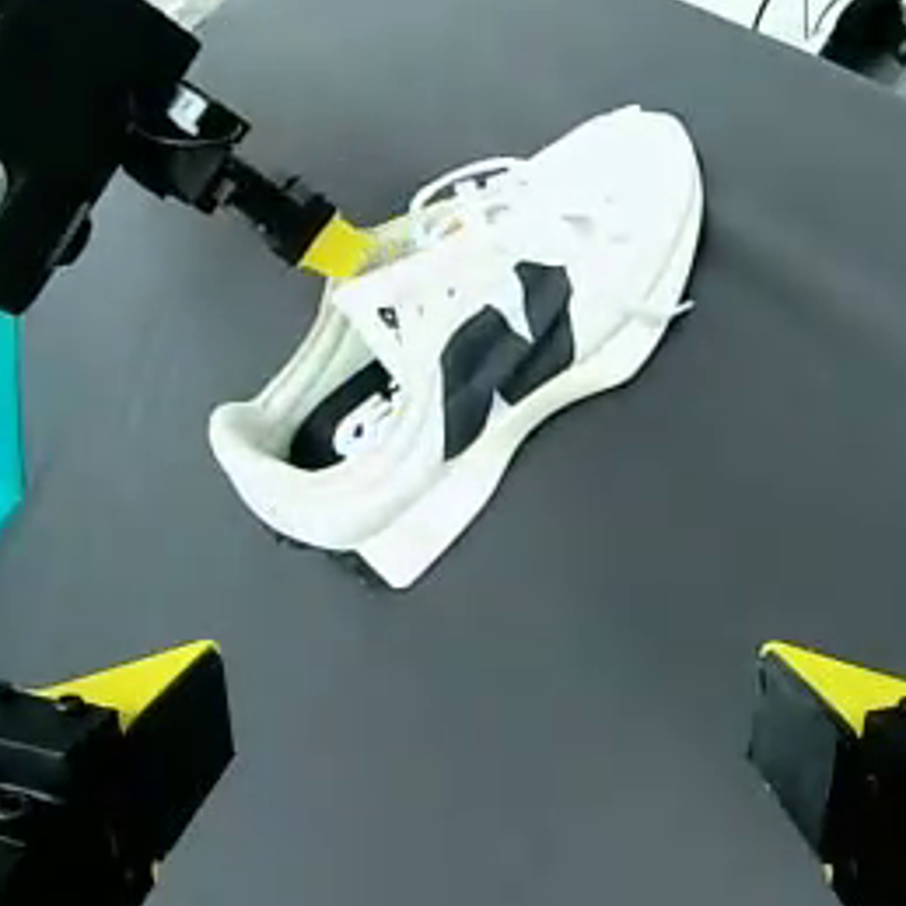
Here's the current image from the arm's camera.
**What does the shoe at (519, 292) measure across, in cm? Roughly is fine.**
approx. 12 centimeters

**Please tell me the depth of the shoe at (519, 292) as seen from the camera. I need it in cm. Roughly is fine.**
approx. 33 centimeters

